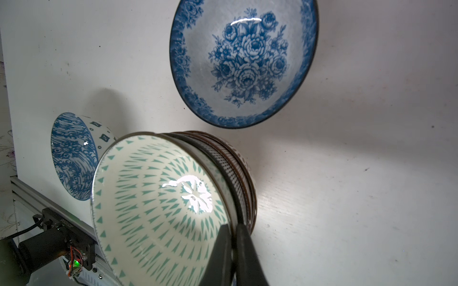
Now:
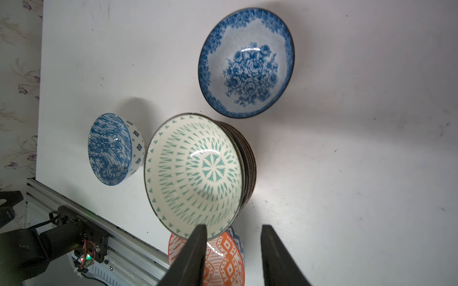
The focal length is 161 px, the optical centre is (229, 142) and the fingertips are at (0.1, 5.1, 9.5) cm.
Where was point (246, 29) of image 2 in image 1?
out of view
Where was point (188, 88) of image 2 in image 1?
[165, 76]
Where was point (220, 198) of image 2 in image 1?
[204, 238]
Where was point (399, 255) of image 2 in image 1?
out of view
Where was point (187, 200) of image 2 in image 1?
[159, 239]
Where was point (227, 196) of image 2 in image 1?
[213, 238]
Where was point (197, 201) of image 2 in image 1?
[173, 239]
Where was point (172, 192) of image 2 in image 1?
[138, 229]
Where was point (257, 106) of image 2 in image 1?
[257, 108]
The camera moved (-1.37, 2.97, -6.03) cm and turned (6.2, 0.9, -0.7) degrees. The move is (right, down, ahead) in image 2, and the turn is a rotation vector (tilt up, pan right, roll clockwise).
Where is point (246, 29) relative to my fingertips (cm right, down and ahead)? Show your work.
Match in image 1: out of view, so can't triangulate
Depth by eye ≈ 20.3 cm
Right of the camera ≈ 2.0 cm
Down from the camera ≈ -13.3 cm
From the fingertips = (right, down, depth) - fingertips = (2.0, -13.3, 20.3) - (0.1, 5.1, 9.5) = (1.9, -18.4, 10.8) cm
Between the fingers? no
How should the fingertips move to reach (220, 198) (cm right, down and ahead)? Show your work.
Match in image 1: (204, 238)
Lens distortion: small
Corrected for the turn = (204, 238) rotated by (-6.2, -0.9, 0.7) degrees = (198, 263)
Parallax in y = 263 - 198 = 65 px
Pixels from centre = 263 - 142 = 121 px
Depth = (focal length × move down - pixels from centre × move ahead) / parallax = (161 × 2.97 - 121 × (-6.03)) / 65 = (478.17 - (-729.63)) / 65 = 1207.8 / 65 = 18.6 cm
Right of the camera ≈ -1.1 cm
Down from the camera ≈ 6.1 cm
From the fingertips = (right, down, depth) - fingertips = (-1.1, 6.1, 18.6) - (0.1, 5.1, 9.5) = (-1.2, 1.0, 9.1) cm
Between the fingers? no
